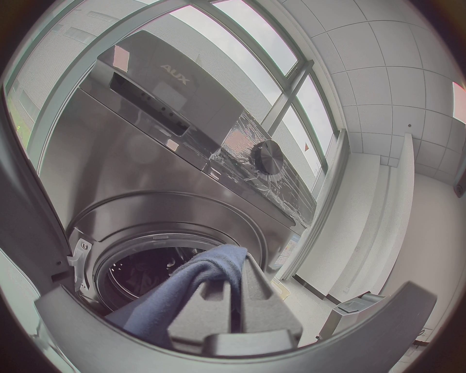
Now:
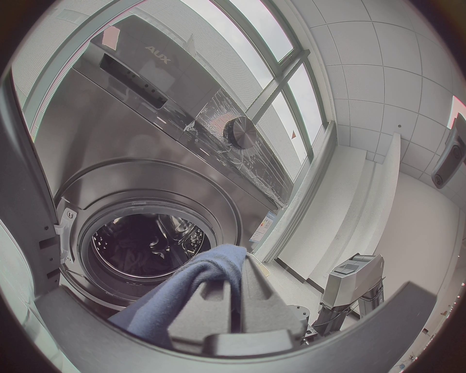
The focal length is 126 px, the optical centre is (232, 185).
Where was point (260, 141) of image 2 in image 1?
[285, 164]
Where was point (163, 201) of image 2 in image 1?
[186, 234]
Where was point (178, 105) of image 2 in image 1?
[201, 131]
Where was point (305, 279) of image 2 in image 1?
[325, 295]
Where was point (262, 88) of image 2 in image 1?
[271, 103]
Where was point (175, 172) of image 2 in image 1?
[200, 203]
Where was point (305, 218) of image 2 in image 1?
[323, 232]
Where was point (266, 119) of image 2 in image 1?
[278, 134]
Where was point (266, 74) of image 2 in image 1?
[274, 89]
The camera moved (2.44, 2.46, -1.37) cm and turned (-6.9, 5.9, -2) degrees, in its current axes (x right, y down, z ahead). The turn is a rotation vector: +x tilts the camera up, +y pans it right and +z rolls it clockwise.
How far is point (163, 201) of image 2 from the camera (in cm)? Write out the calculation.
In image 1: (186, 234)
Lens distortion: too large to triangulate
Depth ≈ 19.4 cm
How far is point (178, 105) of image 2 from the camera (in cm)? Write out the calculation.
In image 1: (201, 131)
Lens distortion: too large to triangulate
Depth ≈ 14.6 cm
